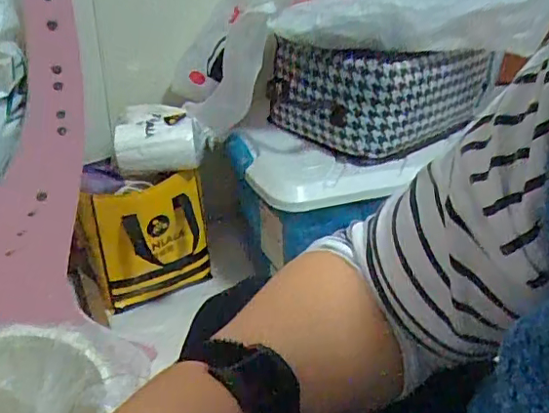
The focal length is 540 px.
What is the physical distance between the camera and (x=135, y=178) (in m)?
1.036

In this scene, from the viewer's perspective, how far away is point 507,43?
0.862m

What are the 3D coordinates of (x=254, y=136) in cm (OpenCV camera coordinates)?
(-3.6, -13.1, 101.4)

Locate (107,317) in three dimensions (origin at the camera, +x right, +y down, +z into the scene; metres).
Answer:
(-0.321, 0.214, 1.048)

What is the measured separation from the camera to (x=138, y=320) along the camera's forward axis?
3.532ft

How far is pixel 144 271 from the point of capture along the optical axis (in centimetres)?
100.9

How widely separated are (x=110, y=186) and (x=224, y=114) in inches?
9.86

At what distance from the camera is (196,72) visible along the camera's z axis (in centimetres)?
103.7

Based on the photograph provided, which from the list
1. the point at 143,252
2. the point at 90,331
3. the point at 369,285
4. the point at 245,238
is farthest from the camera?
the point at 245,238

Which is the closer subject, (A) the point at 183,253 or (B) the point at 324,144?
(B) the point at 324,144

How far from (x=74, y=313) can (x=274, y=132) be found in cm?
47.6

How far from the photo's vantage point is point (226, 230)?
4.092 feet

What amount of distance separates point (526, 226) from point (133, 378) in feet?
1.546

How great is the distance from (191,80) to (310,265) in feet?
2.539

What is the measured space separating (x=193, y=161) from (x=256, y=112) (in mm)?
158

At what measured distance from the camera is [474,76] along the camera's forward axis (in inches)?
38.10

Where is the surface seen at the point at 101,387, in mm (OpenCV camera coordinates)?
(-182, 190, 573)

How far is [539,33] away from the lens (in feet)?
2.965

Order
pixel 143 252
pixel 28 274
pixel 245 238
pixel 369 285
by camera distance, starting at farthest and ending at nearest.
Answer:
pixel 245 238, pixel 143 252, pixel 28 274, pixel 369 285

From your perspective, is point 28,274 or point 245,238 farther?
point 245,238

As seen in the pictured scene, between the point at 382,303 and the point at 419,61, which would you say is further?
the point at 419,61

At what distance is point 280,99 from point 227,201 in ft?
0.968

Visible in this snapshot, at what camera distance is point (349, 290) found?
1.114ft
